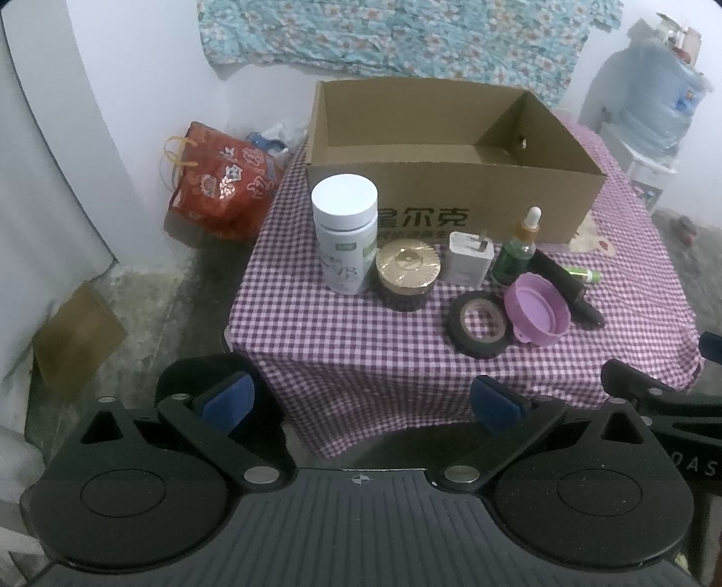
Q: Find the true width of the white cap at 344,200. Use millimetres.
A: 46
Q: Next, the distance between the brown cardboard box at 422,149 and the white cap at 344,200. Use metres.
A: 0.268
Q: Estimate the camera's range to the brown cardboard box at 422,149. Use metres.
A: 0.440
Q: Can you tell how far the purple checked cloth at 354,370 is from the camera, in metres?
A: 0.272
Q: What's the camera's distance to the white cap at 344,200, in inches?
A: 9.2
